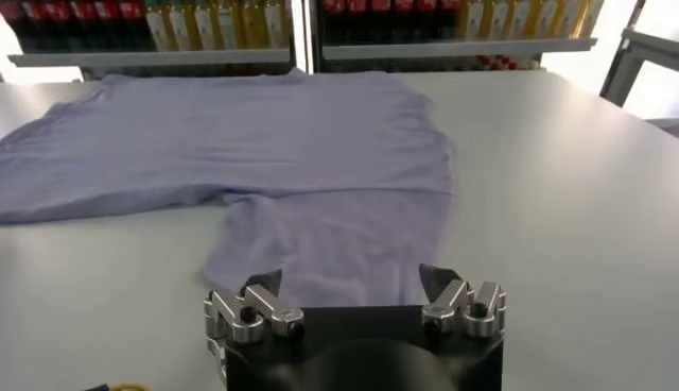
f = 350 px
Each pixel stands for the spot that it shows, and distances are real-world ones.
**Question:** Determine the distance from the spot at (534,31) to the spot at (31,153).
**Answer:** 129.6 cm

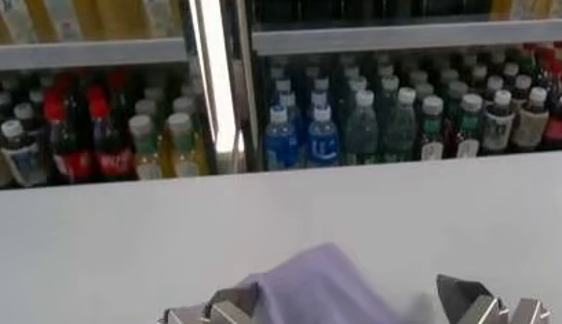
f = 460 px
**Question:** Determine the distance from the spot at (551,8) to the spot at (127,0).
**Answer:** 72.8 cm

